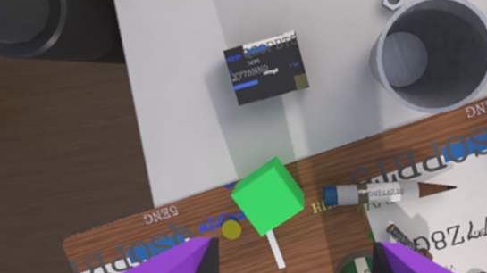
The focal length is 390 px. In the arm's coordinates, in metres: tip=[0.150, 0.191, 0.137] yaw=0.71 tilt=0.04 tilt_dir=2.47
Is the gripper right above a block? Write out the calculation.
Block: pixel (268, 196)
Where the gripper would land: (299, 138)
Offset right in the image: about -0.025 m
Offset up in the image: about -0.041 m
Image right, in the arm's axes = (cos(yaw), sin(yaw)) = (cos(0.71), sin(0.71)) = (0.758, 0.652)
Image up, in the arm's axes = (-sin(yaw), cos(yaw)) = (-0.652, 0.758)
Move = offset right * image right + offset up * image up = -0.025 * (0.758, 0.652) + (-0.041) * (-0.652, 0.758) = (0.008, -0.047) m
New position = tip + move = (0.150, 0.191) + (0.008, -0.047) = (0.158, 0.144) m
Distance to move = sqrt(0.008^2 + (-0.047)^2) = 0.048 m
Lined up (within 0.02 m)? 0.048 >= 0.02, so no
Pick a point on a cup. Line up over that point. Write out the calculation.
Cup: pixel (434, 53)
Where the gripper would land: (299, 138)
Offset right in the image: about 0.109 m
Offset up in the image: about 0.074 m
Image right, in the arm's axes = (cos(yaw), sin(yaw)) = (cos(0.71), sin(0.71)) = (0.758, 0.652)
Image up, in the arm's axes = (-sin(yaw), cos(yaw)) = (-0.652, 0.758)
Move = offset right * image right + offset up * image up = 0.109 * (0.758, 0.652) + 0.074 * (-0.652, 0.758) = (0.034, 0.127) m
New position = tip + move = (0.150, 0.191) + (0.034, 0.127) = (0.184, 0.318) m
Distance to move = sqrt(0.034^2 + 0.127^2) = 0.131 m
Already lined up (within 0.02 m)? 0.131 >= 0.02, so no
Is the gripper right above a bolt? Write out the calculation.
Bolt: pixel (406, 241)
Where the gripper would land: (299, 138)
Offset right in the image: about 0.096 m
Offset up in the image: about -0.089 m
Image right, in the arm's axes = (cos(yaw), sin(yaw)) = (cos(0.71), sin(0.71)) = (0.758, 0.652)
Image up, in the arm's axes = (-sin(yaw), cos(yaw)) = (-0.652, 0.758)
Move = offset right * image right + offset up * image up = 0.096 * (0.758, 0.652) + (-0.089) * (-0.652, 0.758) = (0.131, -0.005) m
New position = tip + move = (0.150, 0.191) + (0.131, -0.005) = (0.281, 0.186) m
Distance to move = sqrt(0.131^2 + (-0.005)^2) = 0.131 m
Lined up (within 0.02 m)? 0.131 >= 0.02, so no
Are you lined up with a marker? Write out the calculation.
Marker: pixel (381, 192)
Where the gripper would land: (299, 138)
Offset right in the image: about 0.071 m
Offset up in the image: about -0.044 m
Image right, in the arm's axes = (cos(yaw), sin(yaw)) = (cos(0.71), sin(0.71)) = (0.758, 0.652)
Image up, in the arm's axes = (-sin(yaw), cos(yaw)) = (-0.652, 0.758)
Move = offset right * image right + offset up * image up = 0.071 * (0.758, 0.652) + (-0.044) * (-0.652, 0.758) = (0.083, 0.013) m
New position = tip + move = (0.150, 0.191) + (0.083, 0.013) = (0.233, 0.204) m
Distance to move = sqrt(0.083^2 + 0.013^2) = 0.084 m
Lined up (within 0.02 m)? 0.084 >= 0.02, so no
